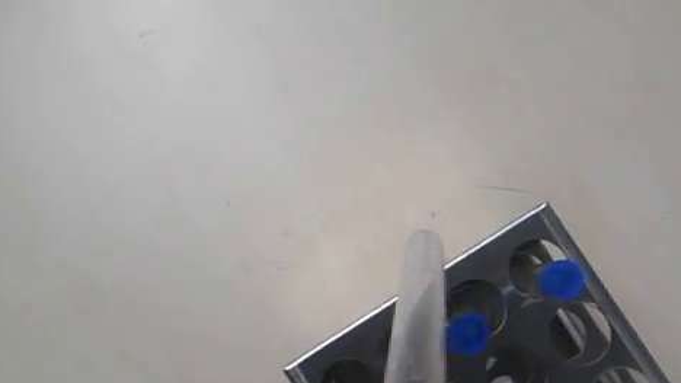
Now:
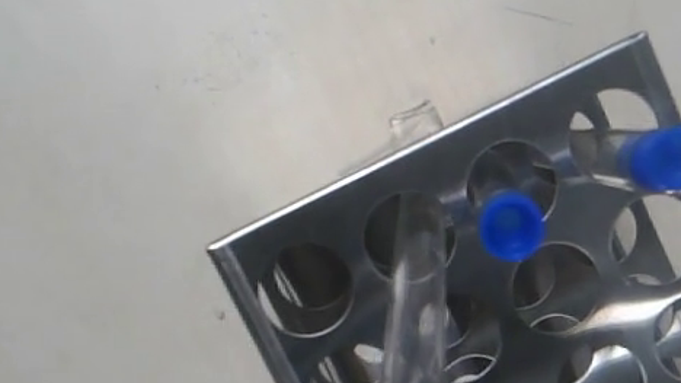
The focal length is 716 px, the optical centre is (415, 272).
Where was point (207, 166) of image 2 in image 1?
[282, 321]
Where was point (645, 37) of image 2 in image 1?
[547, 205]
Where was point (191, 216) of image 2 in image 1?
[273, 358]
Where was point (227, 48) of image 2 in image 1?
[292, 239]
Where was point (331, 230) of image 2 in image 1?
[361, 350]
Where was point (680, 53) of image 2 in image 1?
[616, 200]
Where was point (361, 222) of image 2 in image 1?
[380, 342]
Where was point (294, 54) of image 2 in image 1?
[337, 237]
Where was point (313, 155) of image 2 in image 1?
[356, 304]
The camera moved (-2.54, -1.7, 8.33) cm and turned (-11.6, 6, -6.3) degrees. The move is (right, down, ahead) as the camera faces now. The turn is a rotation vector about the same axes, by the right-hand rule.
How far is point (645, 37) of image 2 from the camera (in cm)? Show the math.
Match in image 1: (547, 205)
Lens distortion: small
With the camera's turn undone = (547, 205) rotated by (11.6, -6, 6.3) degrees = (489, 68)
Shift in x = 489 - 645 = -156 px
Pixels from centre = 489 - 415 = 74 px
Depth = (focal length · move right - pixels from centre · move ahead) / shift = (716 · (-2.54) - 74 · 8.33) / (-156) = (-1818.64 - 616.42) / (-156) = -2435.06 / (-156) = 15.6 cm
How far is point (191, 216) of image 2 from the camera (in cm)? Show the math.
Match in image 1: (273, 358)
Lens distortion: small
With the camera's turn undone = (273, 358) rotated by (11.6, -6, 6.3) degrees = (193, 192)
Shift in y = 192 - 216 = -24 px
Pixels from centre = 192 - 272 = -80 px
Depth = (focal length · move down - pixels from centre · move ahead) / shift = (716 · (-1.7) - (-80) · 8.33) / (-24) = (-1217.2 - (-666.4)) / (-24) = -550.8 / (-24) = 22.9 cm
